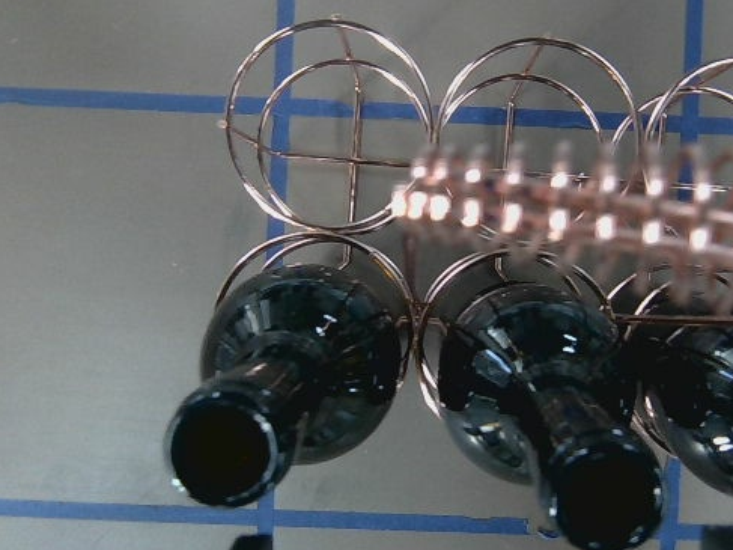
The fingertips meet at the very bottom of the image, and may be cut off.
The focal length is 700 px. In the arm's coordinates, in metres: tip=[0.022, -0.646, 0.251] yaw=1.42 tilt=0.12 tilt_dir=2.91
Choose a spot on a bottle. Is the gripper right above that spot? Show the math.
Bottle: at (301, 344)
Going straight down, the gripper lands at: (463, 458)
Gap right in the image ≈ -0.048 m
Gap up in the image ≈ 0.044 m
Image right, in the arm's axes = (cos(yaw), sin(yaw)) = (cos(1.42), sin(1.42)) = (0.150, 0.989)
Image up, in the arm's axes = (-sin(yaw), cos(yaw)) = (-0.989, 0.150)
Move = gap right × image right + gap up × image up = -0.048 × (0.150, 0.989) + 0.044 × (-0.989, 0.150) = (-0.051, -0.041) m
Target = tip + move = (0.022, -0.646) + (-0.051, -0.041) = (-0.029, -0.687) m
Length of the move = √((-0.051)² + (-0.041)²) = 0.065 m
Lined up (within 0.02 m)? 0.065 ≥ 0.02, so no
